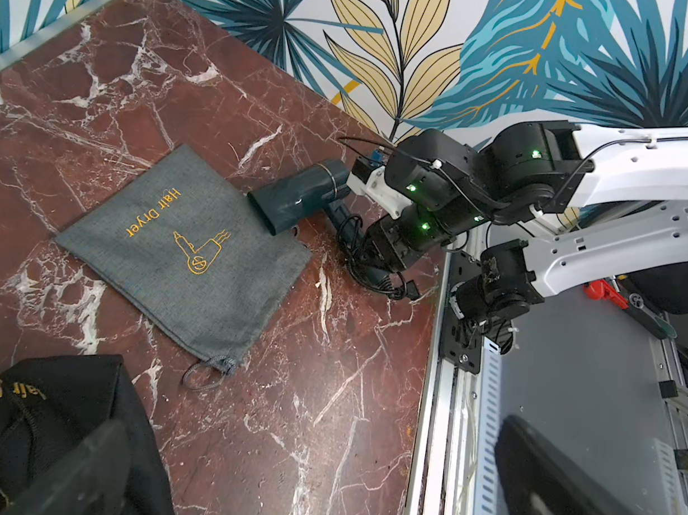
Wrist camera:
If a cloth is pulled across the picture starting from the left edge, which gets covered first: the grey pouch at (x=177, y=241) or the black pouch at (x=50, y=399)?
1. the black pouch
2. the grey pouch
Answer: 1.
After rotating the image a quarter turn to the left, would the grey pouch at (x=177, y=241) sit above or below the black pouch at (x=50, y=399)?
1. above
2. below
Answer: 1.
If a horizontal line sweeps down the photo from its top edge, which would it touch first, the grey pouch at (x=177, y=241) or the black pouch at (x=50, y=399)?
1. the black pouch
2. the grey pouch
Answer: 2.
